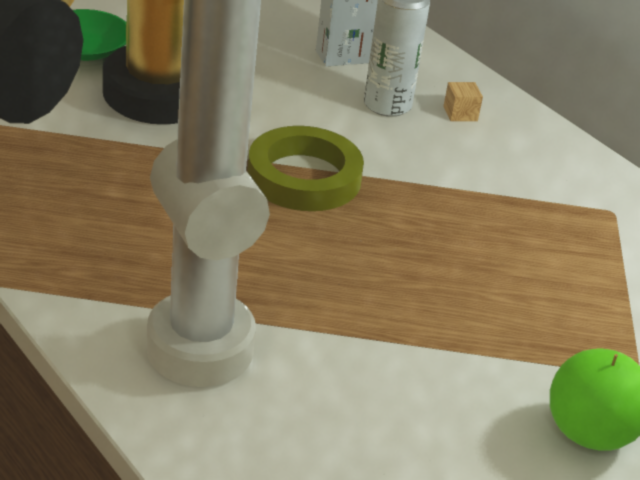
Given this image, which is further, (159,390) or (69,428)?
(69,428)

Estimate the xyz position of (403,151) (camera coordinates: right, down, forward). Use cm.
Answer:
(8.6, -9.1, 127.7)

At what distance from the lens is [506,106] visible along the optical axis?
1.369 meters

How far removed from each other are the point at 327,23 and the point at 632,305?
48.0cm

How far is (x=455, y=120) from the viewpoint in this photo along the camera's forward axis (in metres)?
1.332

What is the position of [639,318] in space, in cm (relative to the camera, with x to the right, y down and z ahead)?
(28.4, 7.0, 110.2)

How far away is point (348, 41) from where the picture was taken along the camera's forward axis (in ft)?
4.549

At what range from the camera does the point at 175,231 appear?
0.921 m

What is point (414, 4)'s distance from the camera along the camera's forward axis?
124.8 cm

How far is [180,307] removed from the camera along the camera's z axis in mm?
955

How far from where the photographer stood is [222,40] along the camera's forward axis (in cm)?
80.8

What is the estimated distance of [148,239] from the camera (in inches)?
44.07

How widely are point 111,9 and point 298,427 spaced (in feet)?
2.255

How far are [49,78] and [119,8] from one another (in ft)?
1.991

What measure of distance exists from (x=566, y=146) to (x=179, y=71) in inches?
16.33

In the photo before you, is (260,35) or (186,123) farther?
(260,35)

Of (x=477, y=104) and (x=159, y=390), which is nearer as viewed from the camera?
(x=159, y=390)
